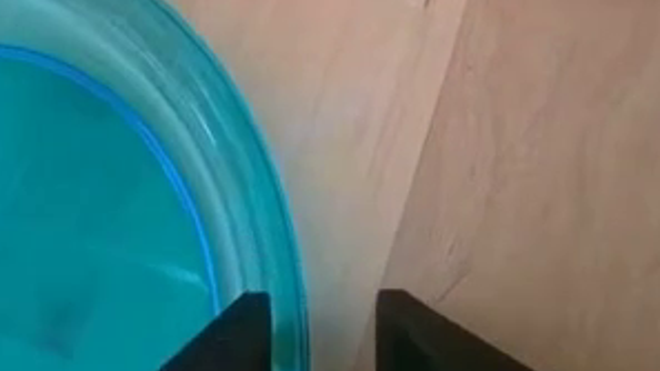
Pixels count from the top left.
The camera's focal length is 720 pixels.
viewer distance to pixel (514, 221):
11.5 centimetres.
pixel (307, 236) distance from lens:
12.0 centimetres.
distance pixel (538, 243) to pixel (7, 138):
9.7 centimetres.
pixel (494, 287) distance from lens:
11.3 centimetres.
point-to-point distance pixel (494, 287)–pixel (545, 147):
2.3 centimetres.
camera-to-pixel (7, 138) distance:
13.2 centimetres.
